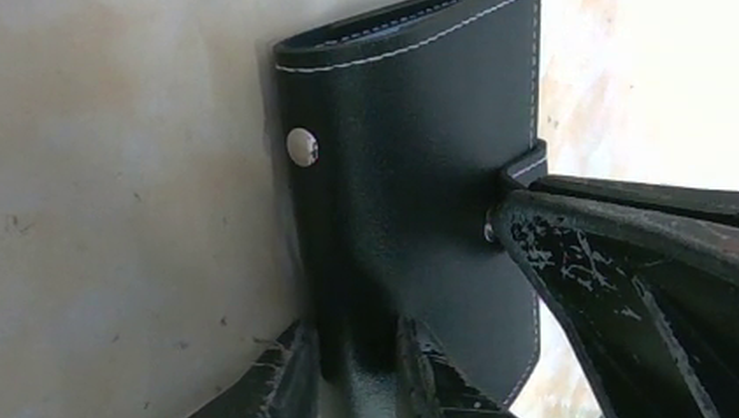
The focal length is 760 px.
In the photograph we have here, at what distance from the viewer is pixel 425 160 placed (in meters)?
0.15

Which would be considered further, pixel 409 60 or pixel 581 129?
pixel 581 129

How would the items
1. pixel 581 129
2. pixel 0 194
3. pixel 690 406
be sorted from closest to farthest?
pixel 0 194 < pixel 690 406 < pixel 581 129

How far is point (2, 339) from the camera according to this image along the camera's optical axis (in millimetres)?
101

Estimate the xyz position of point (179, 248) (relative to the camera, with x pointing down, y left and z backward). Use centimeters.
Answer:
(0.6, 3.1, -12.3)

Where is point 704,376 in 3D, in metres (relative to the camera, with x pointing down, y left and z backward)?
(0.028, -0.057, -0.129)

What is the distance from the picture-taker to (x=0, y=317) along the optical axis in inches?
3.93

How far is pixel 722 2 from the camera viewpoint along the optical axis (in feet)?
1.11

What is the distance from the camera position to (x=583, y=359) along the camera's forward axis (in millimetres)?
153

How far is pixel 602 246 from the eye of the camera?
0.14 meters

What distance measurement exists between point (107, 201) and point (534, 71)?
104mm

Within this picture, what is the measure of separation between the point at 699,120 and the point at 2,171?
0.33 meters

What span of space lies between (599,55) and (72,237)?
0.608 feet

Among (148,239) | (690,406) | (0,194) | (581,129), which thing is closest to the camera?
(0,194)

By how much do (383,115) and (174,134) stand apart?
1.44 inches

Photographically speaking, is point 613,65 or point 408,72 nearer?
point 408,72

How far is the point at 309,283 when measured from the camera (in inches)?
5.73

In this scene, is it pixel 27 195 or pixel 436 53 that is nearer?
pixel 27 195

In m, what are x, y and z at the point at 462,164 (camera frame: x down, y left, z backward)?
(-0.009, -0.019, -0.157)

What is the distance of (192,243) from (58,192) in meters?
0.03

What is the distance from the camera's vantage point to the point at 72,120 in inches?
4.04

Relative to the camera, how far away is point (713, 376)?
0.423 feet
